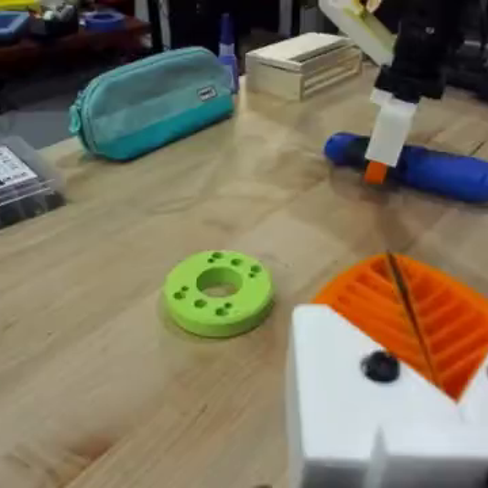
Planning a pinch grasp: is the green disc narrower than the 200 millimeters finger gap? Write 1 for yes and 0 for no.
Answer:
1
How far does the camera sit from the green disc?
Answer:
About 428 millimeters from the camera.
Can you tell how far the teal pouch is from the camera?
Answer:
Around 630 millimeters.
